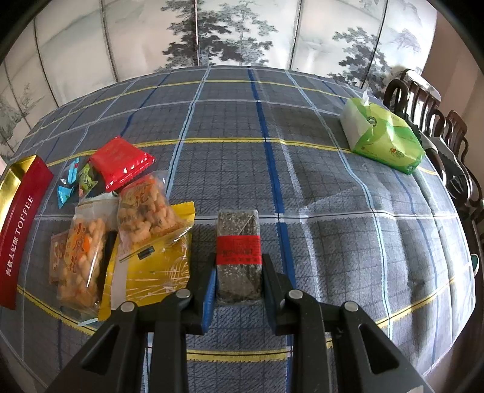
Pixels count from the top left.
Estimate, in the real 3D scene, the distance from the red packet at pixel <120, 161> to the red label at pixel <242, 248>. Tell me briefly.
Approximately 16.4 centimetres.

Sanity check: how long is the red label at pixel <242, 248> really? Tell me briefly.
It's 2.6 centimetres long.

What's nearer the camera in this picture, the yellow packet at pixel <162, 273> or the red packet at pixel <120, 161>? Tell me briefly.
The yellow packet is the nearer one.

What's the minimum gripper opening that fits around the red label at pixel <242, 248>? Tell me briefly.
Close to 1.7 centimetres.

how far away is the red label at pixel <242, 248> from the camera in this shot
Tell me briefly.
Around 10.7 centimetres.

